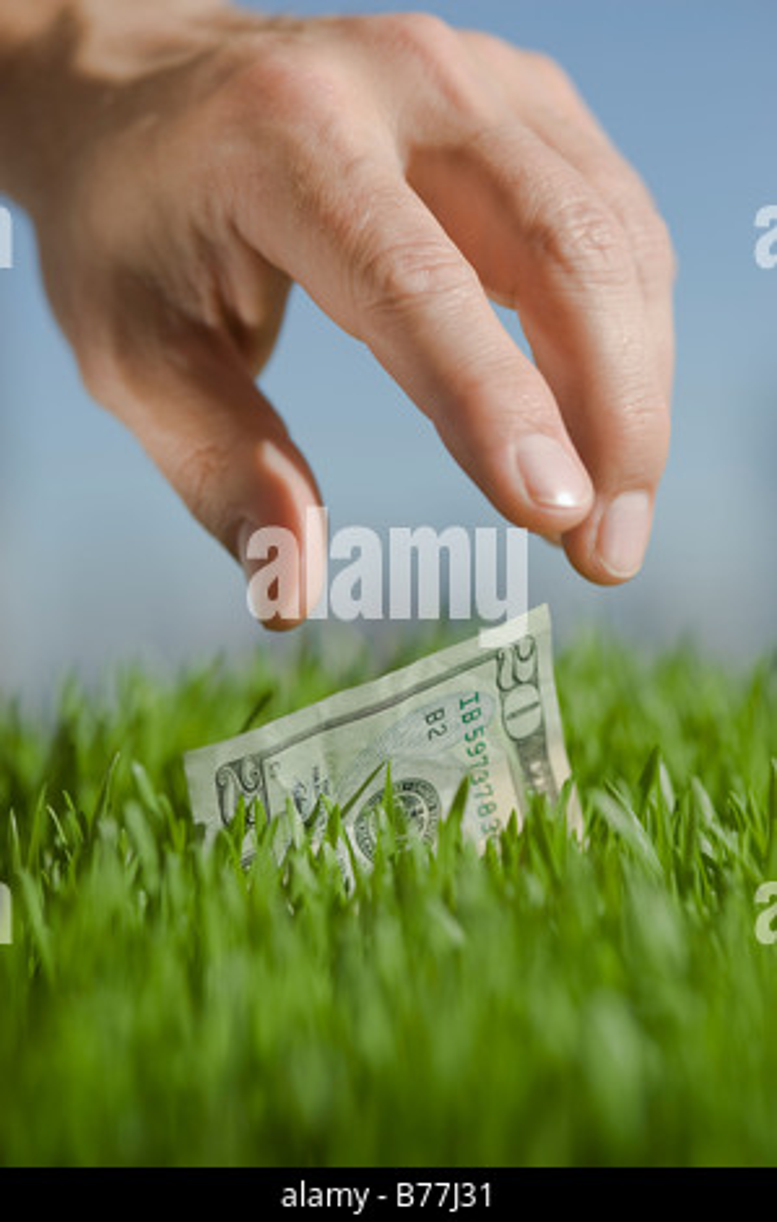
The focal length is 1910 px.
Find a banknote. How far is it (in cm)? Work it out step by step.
Location: (404, 742)
Edge pixels: (196, 804), (554, 705)
Size in pixels = sqrt((554 - 196)**2 + (804 - 705)**2) = 371 px
True size ~ 6.3 cm
Depth = focal length * true size / size in pixels = 1910 * 6.3 / 371 = 32.4 cm
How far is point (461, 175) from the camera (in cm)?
33.9
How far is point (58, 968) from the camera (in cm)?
26.0
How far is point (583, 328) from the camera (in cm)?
32.2
